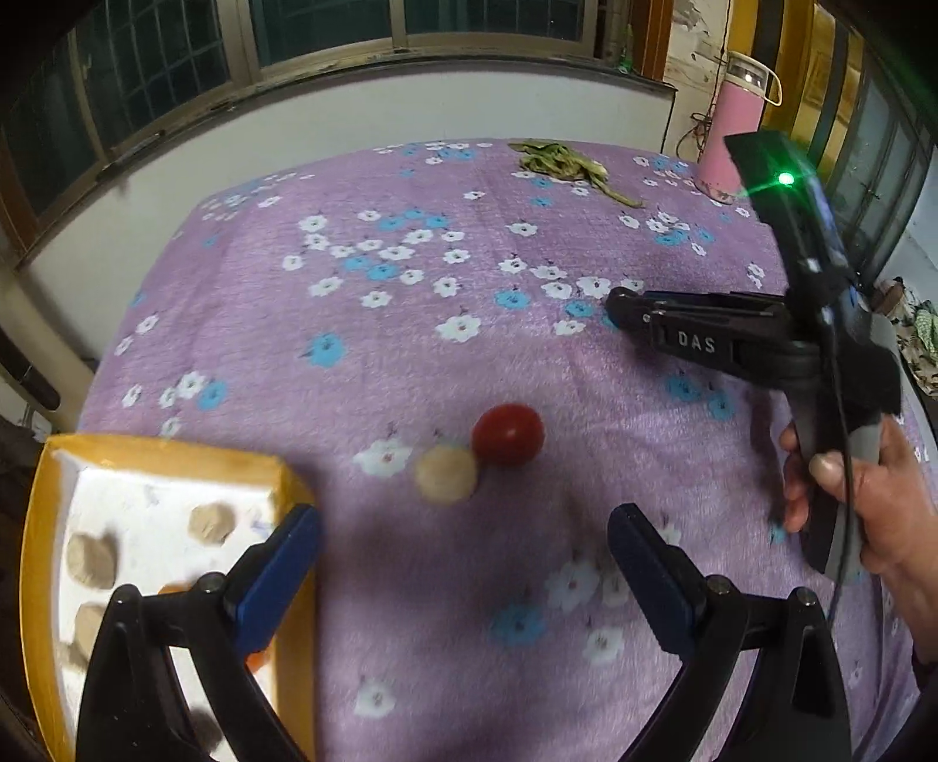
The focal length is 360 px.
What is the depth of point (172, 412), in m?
0.188
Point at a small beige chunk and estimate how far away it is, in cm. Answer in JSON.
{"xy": [213, 522], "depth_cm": 13.8}
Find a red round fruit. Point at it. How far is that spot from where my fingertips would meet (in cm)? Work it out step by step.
Where the fingertips would meet: at (462, 497), depth ≈ 13.1 cm
Red round fruit: at (509, 432), depth ≈ 15.4 cm
Ahead = object depth - fingertip depth = 15.4 - 13.1 = 2.3 cm
Right of the fingertips ≈ 2.0 cm
Down from the fingertips ≈ -2.2 cm
Straight-line distance = √(ahead² + right² + down²) = √(2.3² + 2.0² + (-2.2)²) = 3.8 cm
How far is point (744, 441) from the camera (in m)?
0.171
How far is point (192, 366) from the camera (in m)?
0.207
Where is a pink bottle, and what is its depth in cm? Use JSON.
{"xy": [718, 167], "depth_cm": 31.8}
